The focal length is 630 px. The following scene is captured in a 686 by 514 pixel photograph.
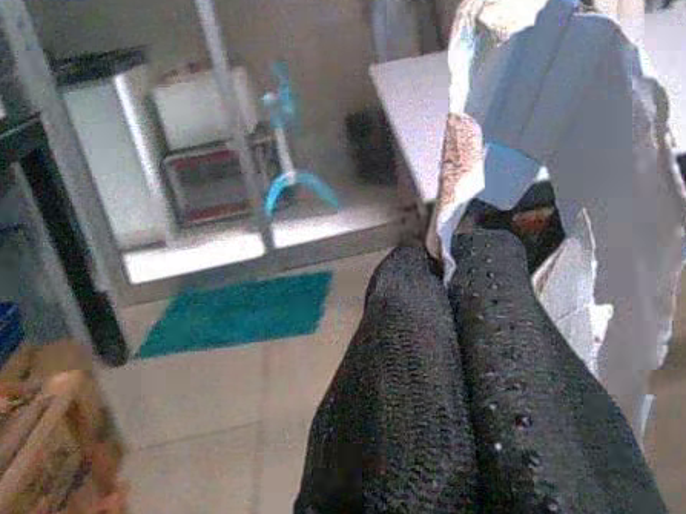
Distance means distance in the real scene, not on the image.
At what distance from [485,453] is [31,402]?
83.2 centimetres

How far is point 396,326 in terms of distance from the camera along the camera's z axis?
6.8 centimetres

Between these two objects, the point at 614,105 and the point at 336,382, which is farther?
the point at 614,105

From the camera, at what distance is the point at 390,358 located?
0.214 feet

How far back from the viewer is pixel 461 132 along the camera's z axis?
0.088 m

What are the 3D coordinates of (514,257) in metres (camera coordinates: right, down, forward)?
(0.022, 0.000, 0.079)

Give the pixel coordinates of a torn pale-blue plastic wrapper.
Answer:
(573, 146)

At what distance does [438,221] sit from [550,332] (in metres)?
0.020

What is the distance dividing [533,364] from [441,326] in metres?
0.011

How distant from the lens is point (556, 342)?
2.65 inches

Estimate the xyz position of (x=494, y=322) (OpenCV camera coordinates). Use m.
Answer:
(0.016, 0.007, 0.067)

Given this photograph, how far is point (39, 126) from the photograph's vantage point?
1402 mm

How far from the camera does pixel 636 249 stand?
13.3 centimetres

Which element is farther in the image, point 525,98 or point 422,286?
point 525,98

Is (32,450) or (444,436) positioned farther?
(32,450)

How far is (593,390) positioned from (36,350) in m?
1.260

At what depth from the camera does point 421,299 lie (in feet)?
0.235

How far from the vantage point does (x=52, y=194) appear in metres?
1.473
